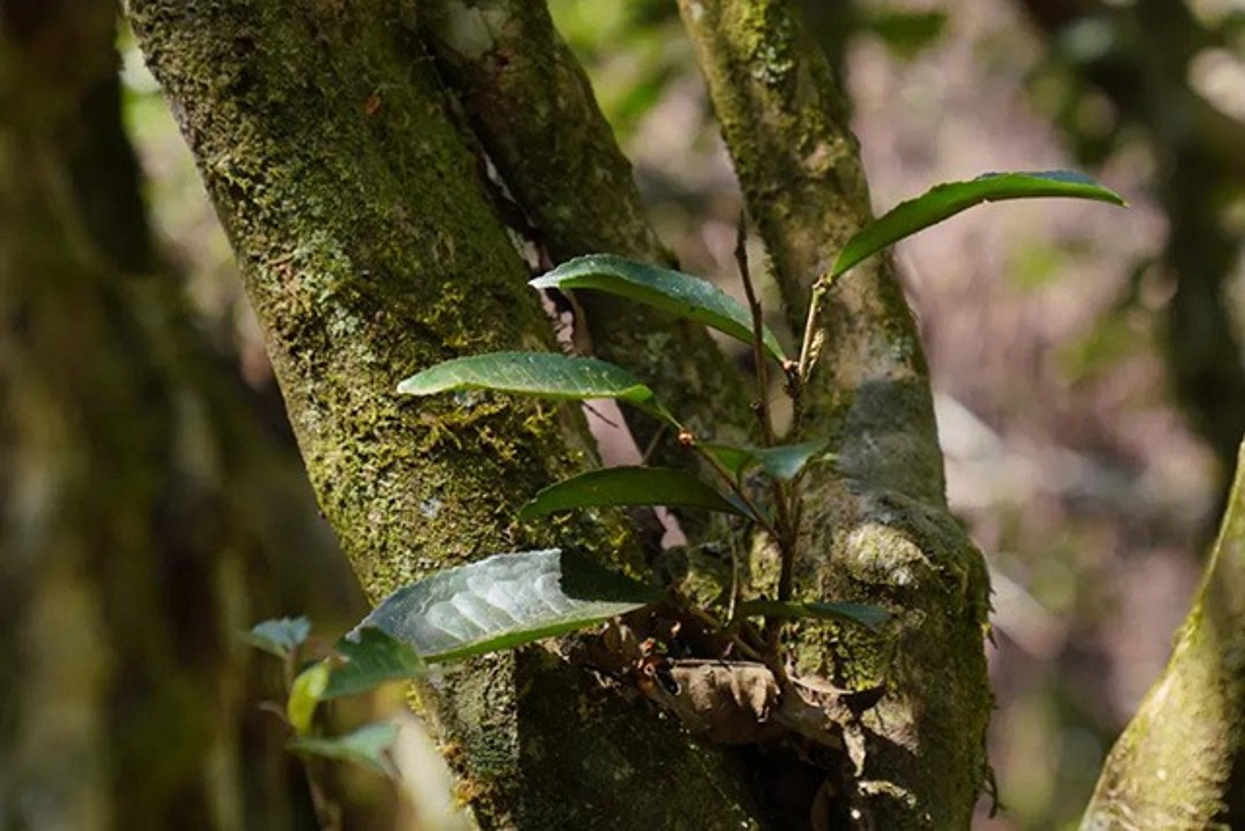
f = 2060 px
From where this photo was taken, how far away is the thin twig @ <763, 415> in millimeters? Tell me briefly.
Depth: 553 mm.
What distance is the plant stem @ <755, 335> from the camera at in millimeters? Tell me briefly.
Approximately 549 mm.
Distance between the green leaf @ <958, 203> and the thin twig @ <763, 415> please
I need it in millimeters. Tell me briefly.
About 83 mm.
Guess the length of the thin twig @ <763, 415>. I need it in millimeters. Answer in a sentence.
That's around 106 mm.
